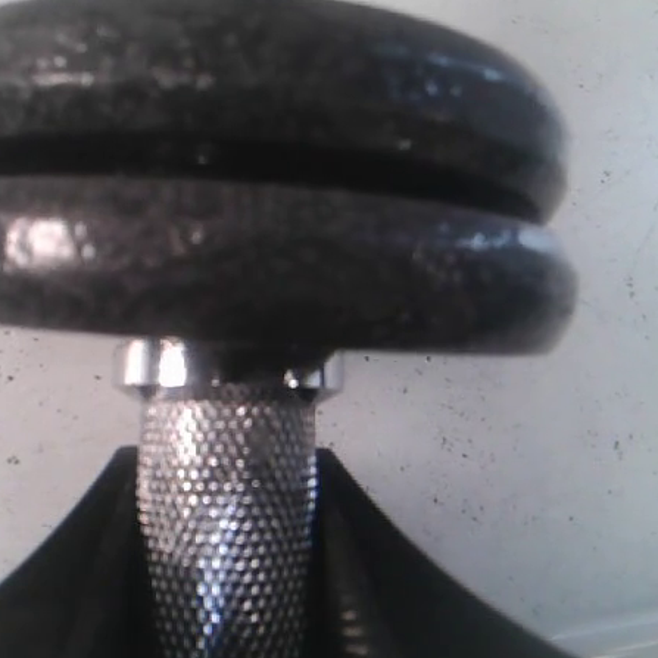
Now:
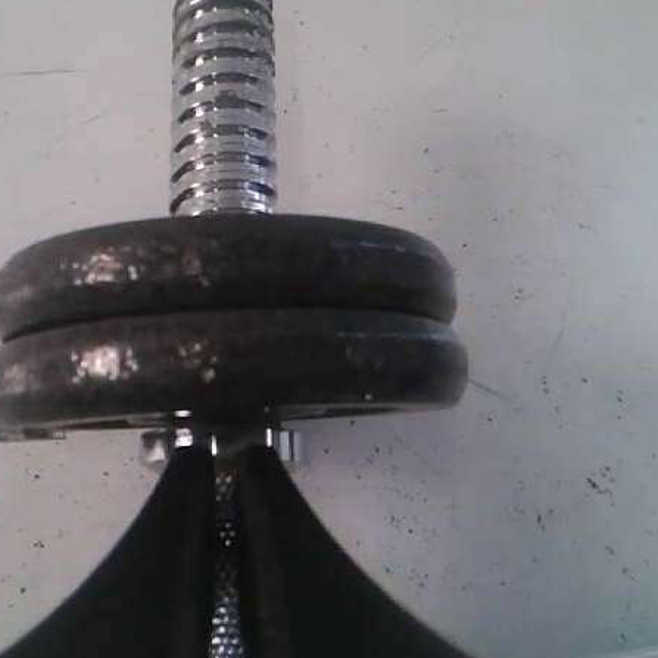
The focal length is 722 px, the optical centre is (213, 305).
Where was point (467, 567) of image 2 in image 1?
[530, 499]
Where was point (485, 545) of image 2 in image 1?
[552, 474]
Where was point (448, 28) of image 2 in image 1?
out of view
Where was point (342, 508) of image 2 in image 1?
[384, 427]
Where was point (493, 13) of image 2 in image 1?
out of view
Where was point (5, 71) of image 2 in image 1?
out of view
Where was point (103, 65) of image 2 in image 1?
out of view
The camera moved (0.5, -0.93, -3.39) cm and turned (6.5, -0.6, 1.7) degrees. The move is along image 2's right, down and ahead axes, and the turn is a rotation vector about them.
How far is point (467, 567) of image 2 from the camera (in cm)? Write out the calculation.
In image 1: (530, 499)
Lens distortion: small
Without the rotation = (530, 499) rotated by (-6.5, 0.6, -1.7) degrees = (558, 581)
Parallax in x = 558 - 467 = 91 px
Pixels from centre = 558 - 213 = 345 px
Depth = (focal length * move right - pixels from centre * move ahead) / parallax = (722 * 0.5 - 345 * (-3.39)) / 91 = (361 - (-1169.55)) / 91 = 1530.55 / 91 = 16.8 cm
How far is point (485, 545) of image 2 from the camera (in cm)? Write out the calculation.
In image 1: (552, 474)
Lens distortion: small
Without the rotation = (552, 474) rotated by (-6.5, 0.6, -1.7) degrees = (579, 553)
Parallax in x = 579 - 485 = 94 px
Pixels from centre = 579 - 213 = 366 px
Depth = (focal length * move right - pixels from centre * move ahead) / parallax = (722 * 0.5 - 366 * (-3.39)) / 94 = (361 - (-1240.74)) / 94 = 1601.74 / 94 = 17.0 cm
